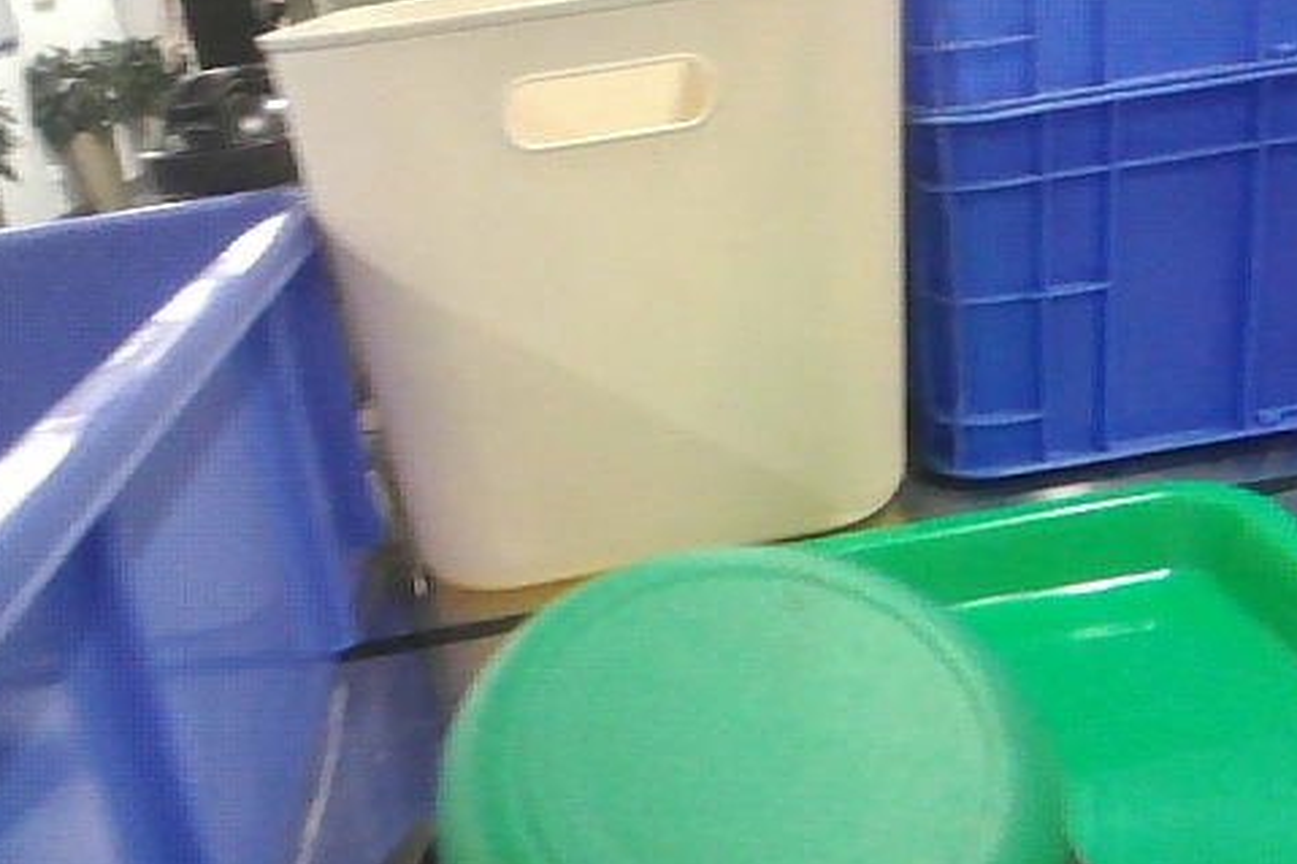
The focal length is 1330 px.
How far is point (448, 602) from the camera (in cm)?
57.1
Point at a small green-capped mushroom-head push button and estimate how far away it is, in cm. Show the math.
Position in the image: (751, 803)
Endpoints: (443, 851), (1058, 800)
Apparent span = sqrt((1058 - 443)**2 + (851 - 800)**2) = 617 px
True span ~ 3.6 cm
Distance = focal length * true span / apparent span = 1330 * 3.6 / 617 = 7.8 cm
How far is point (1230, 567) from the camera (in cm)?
49.1
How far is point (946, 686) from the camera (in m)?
0.083
